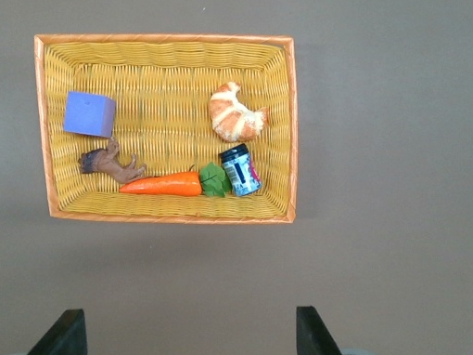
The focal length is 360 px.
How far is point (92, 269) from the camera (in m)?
0.645
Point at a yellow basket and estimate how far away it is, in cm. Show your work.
Location: (161, 78)
Edges: (41, 129), (296, 129)
Size in the image = 296 - 41 = 255 px
Physical size: about 39.3 cm
Depth = focal length * physical size / size in the image = 360 * 39.3 / 255 = 55.5 cm
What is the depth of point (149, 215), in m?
0.578
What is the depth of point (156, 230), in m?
0.636
